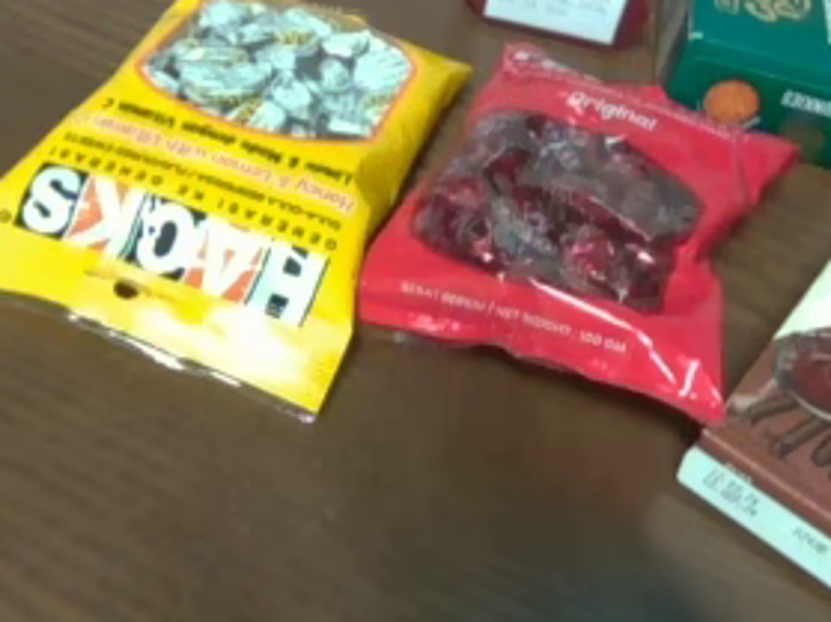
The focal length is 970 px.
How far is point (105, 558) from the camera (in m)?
0.226
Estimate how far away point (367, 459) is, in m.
0.255
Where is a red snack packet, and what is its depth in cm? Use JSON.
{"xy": [543, 254], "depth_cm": 27.5}
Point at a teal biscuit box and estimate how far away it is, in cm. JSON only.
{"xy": [772, 40], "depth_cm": 34.9}
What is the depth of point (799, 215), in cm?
35.3
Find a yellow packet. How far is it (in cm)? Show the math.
Pixel: (192, 206)
Edges: (70, 116), (365, 245)
Size in pixels = √((365 − 70)² + (245 − 116)²) = 322 px
Physical size ≈ 9.8 cm
Distance = focal length × physical size ÷ size in pixels = 970 × 9.8 ÷ 322 = 29.5 cm
